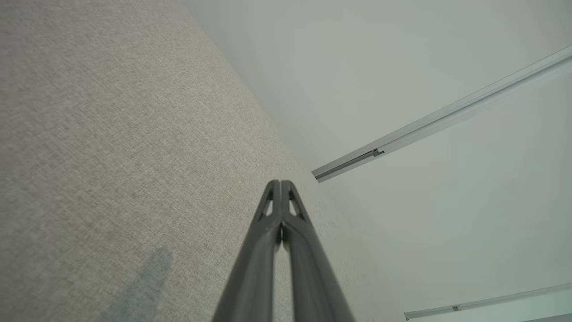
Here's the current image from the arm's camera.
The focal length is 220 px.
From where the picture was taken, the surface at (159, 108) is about 19 cm away.
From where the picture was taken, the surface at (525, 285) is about 84 cm away.
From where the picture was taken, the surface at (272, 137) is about 35 cm away.
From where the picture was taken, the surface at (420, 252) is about 85 cm away.
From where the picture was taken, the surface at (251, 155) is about 27 cm away.
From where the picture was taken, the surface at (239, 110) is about 31 cm away.
